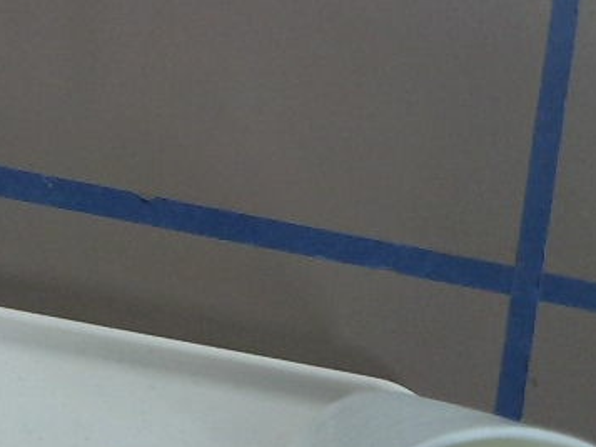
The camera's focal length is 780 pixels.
camera depth of the spot at pixel (204, 70) = 25.9 cm.
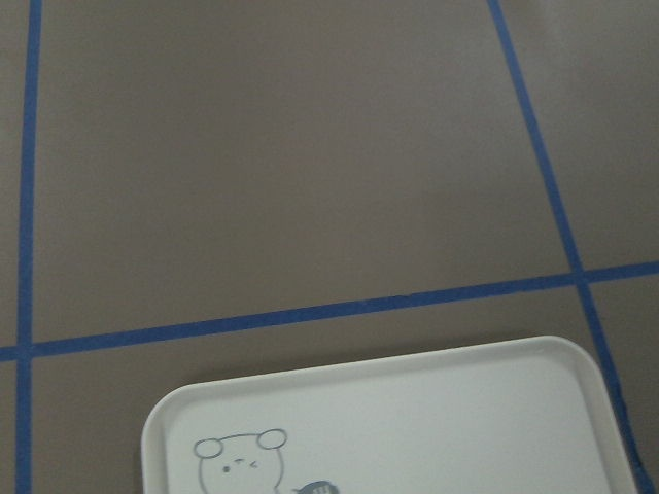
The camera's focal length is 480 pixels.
camera depth of the spot at pixel (73, 371) = 32.1 cm.
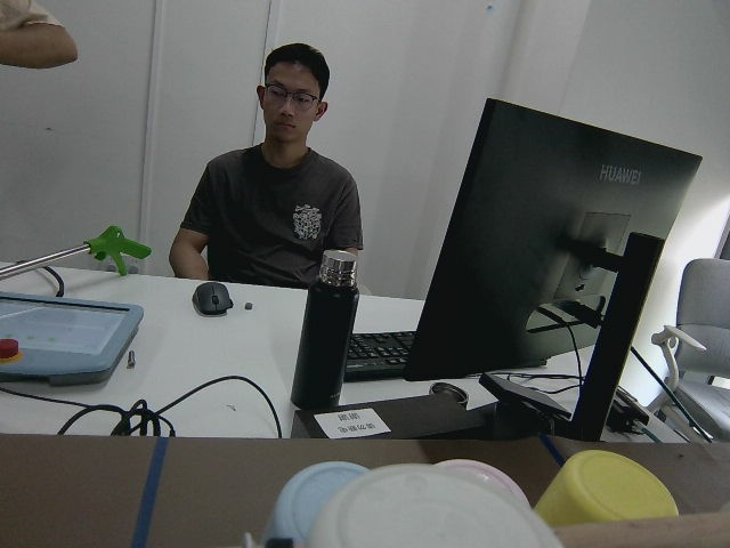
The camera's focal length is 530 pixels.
camera depth of the spot at pixel (634, 72) = 181.3 cm.
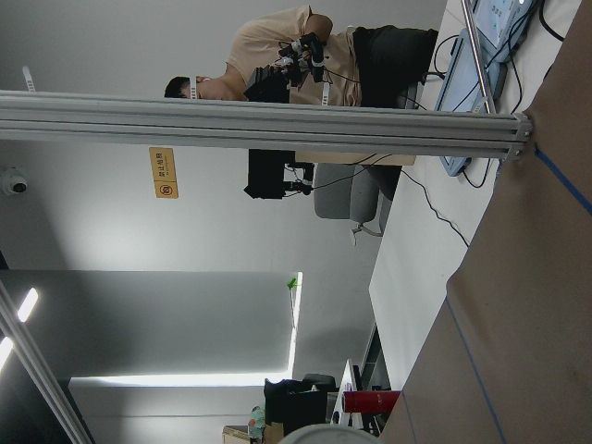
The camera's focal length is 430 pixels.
camera depth of the spot at pixel (109, 46) = 236.7 cm.
